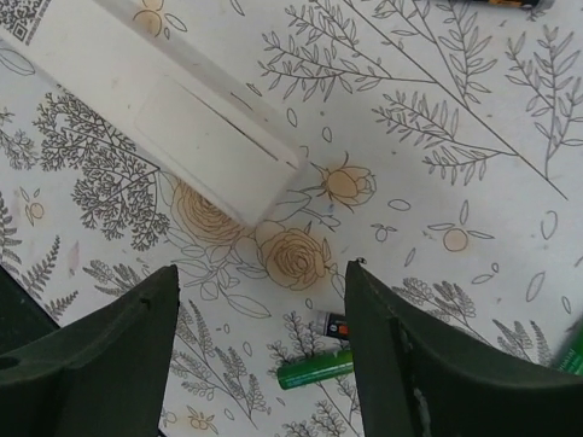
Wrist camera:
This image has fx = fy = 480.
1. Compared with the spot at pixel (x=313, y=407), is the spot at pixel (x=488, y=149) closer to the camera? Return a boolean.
true
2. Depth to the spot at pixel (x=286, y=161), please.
approximately 169 mm
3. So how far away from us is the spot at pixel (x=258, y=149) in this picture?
approximately 169 mm
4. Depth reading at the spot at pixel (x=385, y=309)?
approximately 106 mm
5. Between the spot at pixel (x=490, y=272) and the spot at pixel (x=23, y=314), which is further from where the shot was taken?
the spot at pixel (x=23, y=314)
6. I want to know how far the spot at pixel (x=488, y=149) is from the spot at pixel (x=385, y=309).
approximately 101 mm
